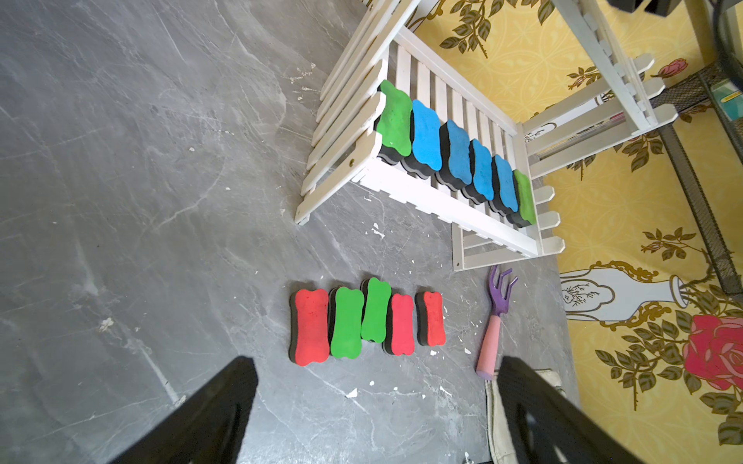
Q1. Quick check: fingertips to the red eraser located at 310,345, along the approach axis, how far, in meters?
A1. 0.125 meters.

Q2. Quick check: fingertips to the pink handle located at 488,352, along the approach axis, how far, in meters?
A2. 0.230 meters.

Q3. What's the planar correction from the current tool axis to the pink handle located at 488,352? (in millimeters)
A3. 191 millimeters right, then 279 millimeters down.

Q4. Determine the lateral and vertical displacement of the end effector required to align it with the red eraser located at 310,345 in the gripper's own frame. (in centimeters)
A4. 6.4 centimeters left, then 13.7 centimeters down.

